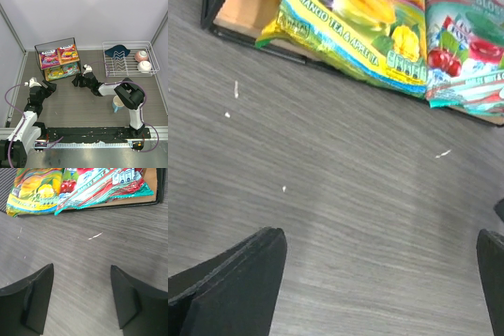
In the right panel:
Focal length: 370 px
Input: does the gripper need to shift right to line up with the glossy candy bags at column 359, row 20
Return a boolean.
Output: False
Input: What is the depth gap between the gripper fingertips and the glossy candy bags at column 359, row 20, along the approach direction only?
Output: 15.3 cm along the approach axis.
